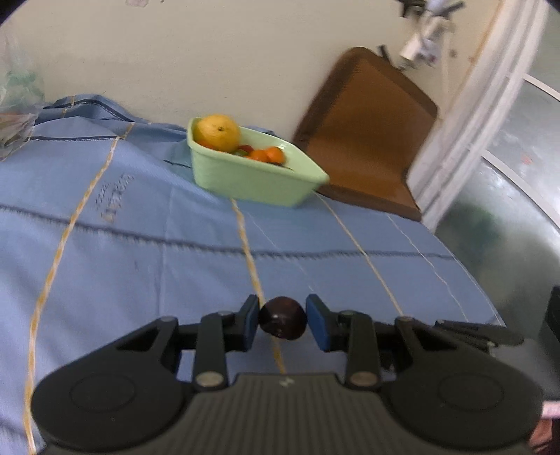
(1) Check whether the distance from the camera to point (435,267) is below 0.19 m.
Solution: no
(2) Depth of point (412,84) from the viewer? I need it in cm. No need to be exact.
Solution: approximately 44 cm
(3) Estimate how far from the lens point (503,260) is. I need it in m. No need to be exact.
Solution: approximately 0.47 m
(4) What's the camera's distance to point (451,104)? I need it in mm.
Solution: approximately 545 mm
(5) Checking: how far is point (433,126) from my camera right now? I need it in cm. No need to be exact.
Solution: approximately 58 cm
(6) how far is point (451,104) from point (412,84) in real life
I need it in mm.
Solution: approximately 218 mm
